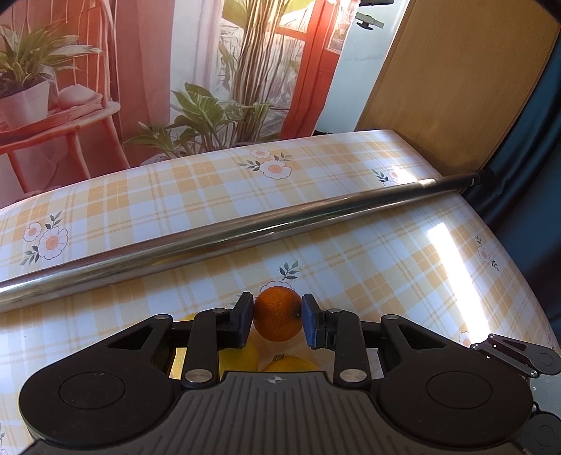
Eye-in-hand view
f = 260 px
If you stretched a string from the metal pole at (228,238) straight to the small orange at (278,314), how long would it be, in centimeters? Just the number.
8.8

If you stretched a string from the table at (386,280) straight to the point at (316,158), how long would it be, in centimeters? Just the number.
17.4

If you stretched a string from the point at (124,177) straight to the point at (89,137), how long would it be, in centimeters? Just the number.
32.2

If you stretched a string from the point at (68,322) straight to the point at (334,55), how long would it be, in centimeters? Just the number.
66.5

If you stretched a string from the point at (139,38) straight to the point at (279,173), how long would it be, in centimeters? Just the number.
37.2

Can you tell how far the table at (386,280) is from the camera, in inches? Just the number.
9.0

